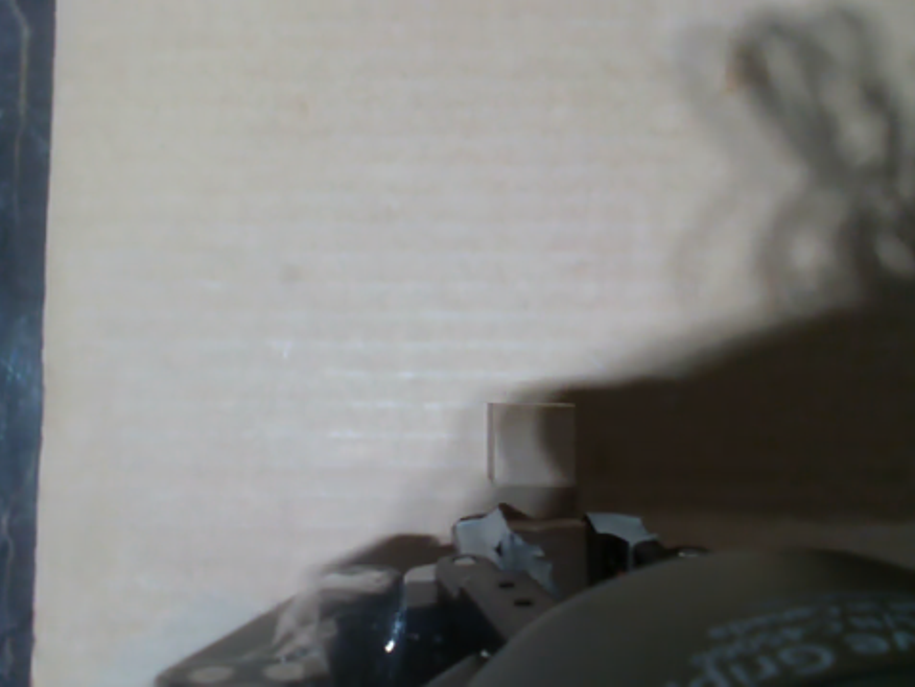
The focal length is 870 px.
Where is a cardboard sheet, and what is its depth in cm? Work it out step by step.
Location: (411, 200)
Edges: (46, 341), (701, 341)
Span in the image = 701 - 46 = 655 px
True span ≈ 17.1 cm
Depth = focal length * true span / span in the image = 870 * 17.1 / 655 = 22.7 cm
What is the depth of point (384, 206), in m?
0.226
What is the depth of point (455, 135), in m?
0.228
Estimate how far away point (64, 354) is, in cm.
23.1
